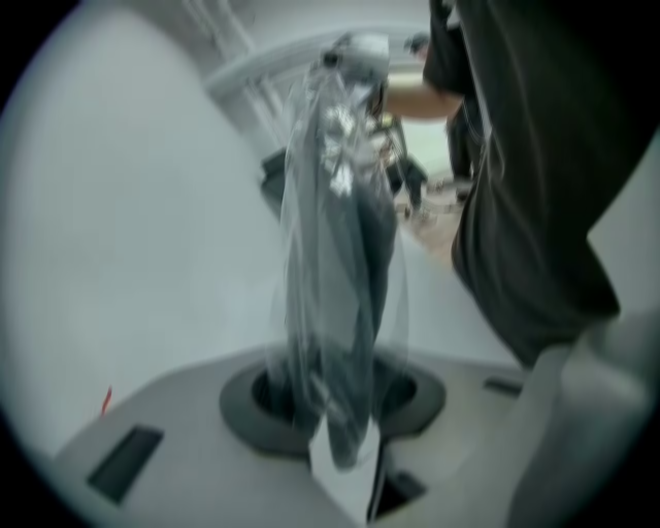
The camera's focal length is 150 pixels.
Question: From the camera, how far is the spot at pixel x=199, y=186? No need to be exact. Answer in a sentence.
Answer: The camera sees the spot at pixel x=199, y=186 at a depth of 48 cm.

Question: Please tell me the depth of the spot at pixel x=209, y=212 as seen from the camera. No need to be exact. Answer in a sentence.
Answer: The spot at pixel x=209, y=212 is at a depth of 50 cm.

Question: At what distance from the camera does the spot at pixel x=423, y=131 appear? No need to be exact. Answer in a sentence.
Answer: From where the picture was taken, the spot at pixel x=423, y=131 is about 185 cm away.

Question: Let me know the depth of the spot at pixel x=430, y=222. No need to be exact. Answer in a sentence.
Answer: From where the picture was taken, the spot at pixel x=430, y=222 is about 146 cm away.

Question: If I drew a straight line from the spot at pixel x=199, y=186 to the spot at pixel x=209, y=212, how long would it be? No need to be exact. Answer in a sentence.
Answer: The direct distance between the spot at pixel x=199, y=186 and the spot at pixel x=209, y=212 works out to 13 cm.

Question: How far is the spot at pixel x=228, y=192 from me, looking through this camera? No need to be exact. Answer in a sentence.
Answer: Along the camera's viewing axis, the spot at pixel x=228, y=192 is 70 cm out.

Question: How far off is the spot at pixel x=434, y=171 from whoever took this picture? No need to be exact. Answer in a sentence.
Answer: The spot at pixel x=434, y=171 lies at roughly 223 cm from the camera.

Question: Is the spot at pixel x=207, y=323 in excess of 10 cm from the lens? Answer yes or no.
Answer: Yes

